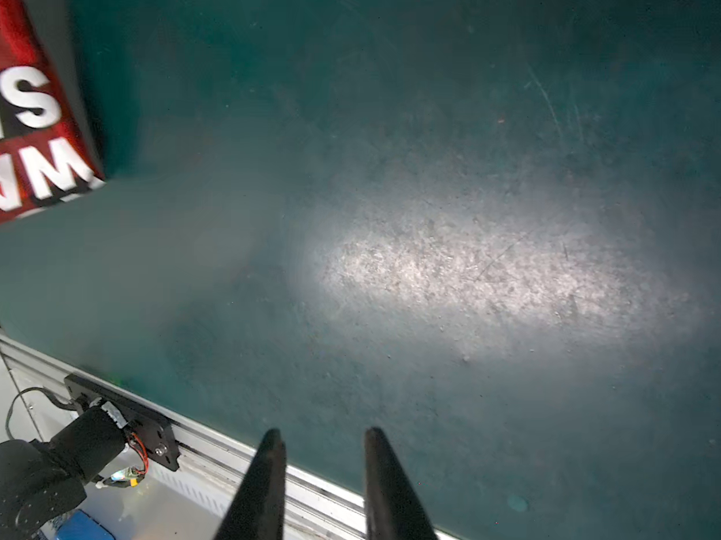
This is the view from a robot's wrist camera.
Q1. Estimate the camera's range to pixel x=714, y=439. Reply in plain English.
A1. The estimated depth of pixel x=714, y=439 from the camera is 19.5 cm.

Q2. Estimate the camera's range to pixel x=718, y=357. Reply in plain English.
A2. The estimated depth of pixel x=718, y=357 from the camera is 17.9 cm.

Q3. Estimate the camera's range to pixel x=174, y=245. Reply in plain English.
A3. The estimated depth of pixel x=174, y=245 from the camera is 29.1 cm.

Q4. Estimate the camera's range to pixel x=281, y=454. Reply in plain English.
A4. The estimated depth of pixel x=281, y=454 from the camera is 9.6 cm.

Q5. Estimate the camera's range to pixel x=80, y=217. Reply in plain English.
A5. The estimated depth of pixel x=80, y=217 from the camera is 33.3 cm.

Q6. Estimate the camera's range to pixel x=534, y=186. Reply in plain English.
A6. The estimated depth of pixel x=534, y=186 from the camera is 17.6 cm.

